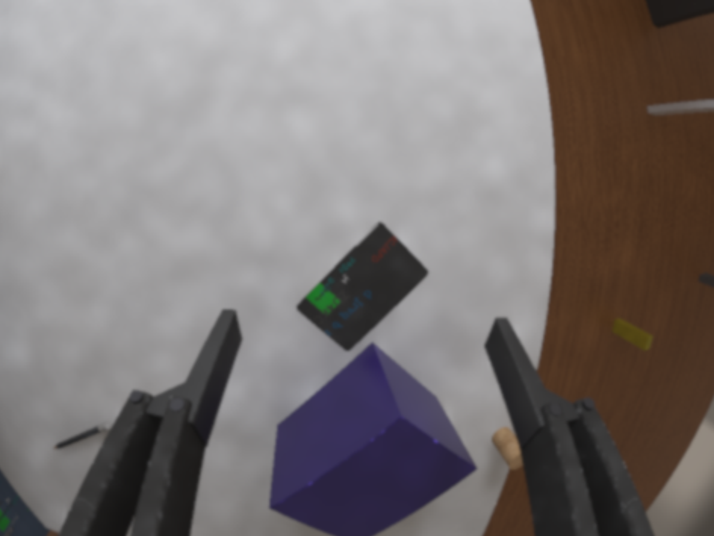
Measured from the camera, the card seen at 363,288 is 23.2 cm away.
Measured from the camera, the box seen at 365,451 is 16.1 cm away.
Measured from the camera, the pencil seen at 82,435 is 22.5 cm away.
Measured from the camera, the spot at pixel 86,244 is 19.5 cm away.
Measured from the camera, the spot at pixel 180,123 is 18.7 cm away.
